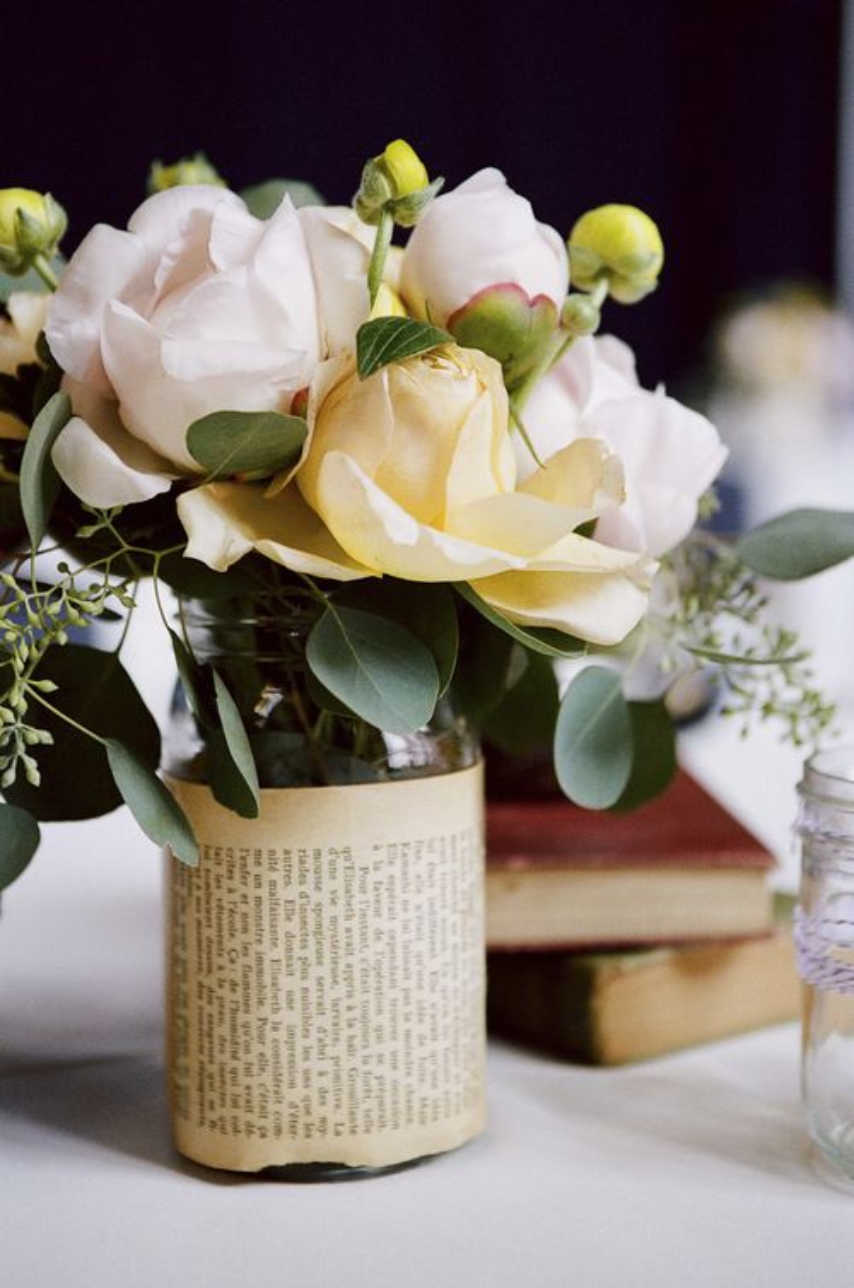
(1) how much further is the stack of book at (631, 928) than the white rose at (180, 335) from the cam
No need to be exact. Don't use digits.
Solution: Nineteen centimetres
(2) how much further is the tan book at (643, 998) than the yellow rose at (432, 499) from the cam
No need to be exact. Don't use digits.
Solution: Seventeen centimetres
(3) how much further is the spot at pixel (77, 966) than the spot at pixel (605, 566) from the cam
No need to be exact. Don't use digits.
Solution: Twenty-five centimetres
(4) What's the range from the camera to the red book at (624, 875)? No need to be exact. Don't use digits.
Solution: Eighty-four centimetres
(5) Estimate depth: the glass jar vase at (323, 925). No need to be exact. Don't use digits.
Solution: Seventy-one centimetres
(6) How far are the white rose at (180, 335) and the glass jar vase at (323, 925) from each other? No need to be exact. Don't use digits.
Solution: Eighteen centimetres
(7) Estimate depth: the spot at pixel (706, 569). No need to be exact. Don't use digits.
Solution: Seventy-nine centimetres
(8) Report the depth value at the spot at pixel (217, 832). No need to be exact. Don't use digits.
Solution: Seventy-one centimetres
